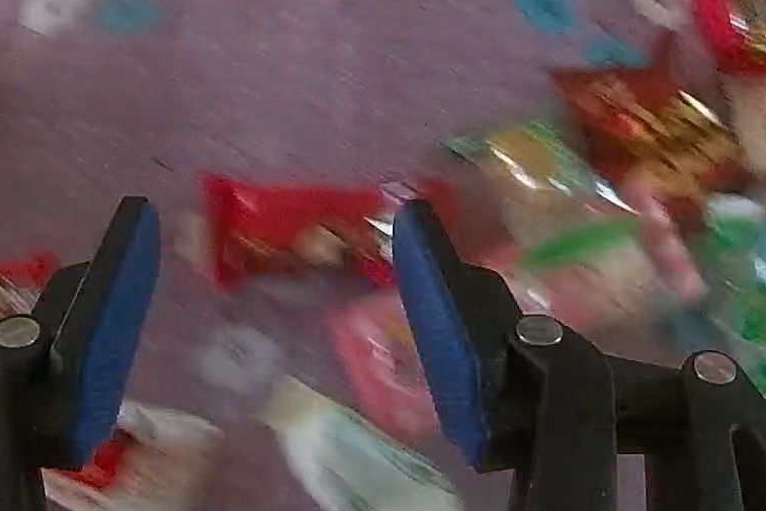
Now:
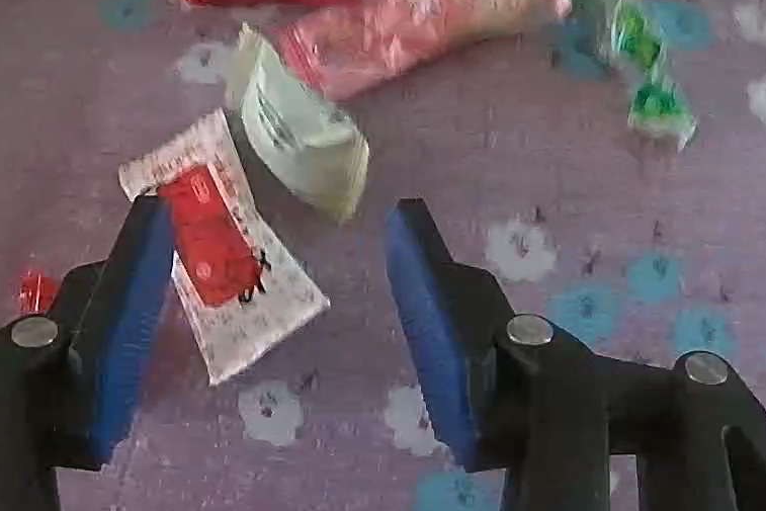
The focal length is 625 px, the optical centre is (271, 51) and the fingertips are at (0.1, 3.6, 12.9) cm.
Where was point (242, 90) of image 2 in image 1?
[293, 428]
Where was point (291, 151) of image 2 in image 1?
out of view
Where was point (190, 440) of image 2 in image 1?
out of view
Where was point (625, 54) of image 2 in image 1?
[747, 337]
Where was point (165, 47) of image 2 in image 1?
[179, 327]
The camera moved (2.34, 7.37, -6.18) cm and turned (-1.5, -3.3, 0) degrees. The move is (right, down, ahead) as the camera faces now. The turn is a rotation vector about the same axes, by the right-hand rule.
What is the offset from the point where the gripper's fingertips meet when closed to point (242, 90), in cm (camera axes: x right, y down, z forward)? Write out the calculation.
Match in image 1: (293, 428)
Lens distortion: too large to triangulate
Depth ≈ 19.3 cm
Right of the camera = (x - centre x) × depth / focal length = (242 - 271) × 19.3 / 625 = -0.9 cm
Down from the camera = (y - centre y) × depth / focal length = (90 - 51) × 19.3 / 625 = 1.2 cm
From the fingertips = (right, down, depth) - fingertips = (-0.9, 1.2, 19.3) - (0.1, 3.6, 12.9) = (-1.0, -2.4, 6.4) cm
Between the fingers? no
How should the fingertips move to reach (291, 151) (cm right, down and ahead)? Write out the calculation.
Match in image 1: out of view, so can't triangulate
Depth ≈ 16.8 cm
Right of the camera = (x - centre x) × depth / focal length = (291 - 271) × 16.8 / 625 = 0.5 cm
Down from the camera = (y - centre y) × depth / focal length = (151 - 51) × 16.8 / 625 = 2.7 cm
From the fingertips = (right, down, depth) - fingertips = (0.5, 2.7, 16.8) - (0.1, 3.6, 12.9) = (0.4, -0.9, 3.9) cm
Between the fingers? no
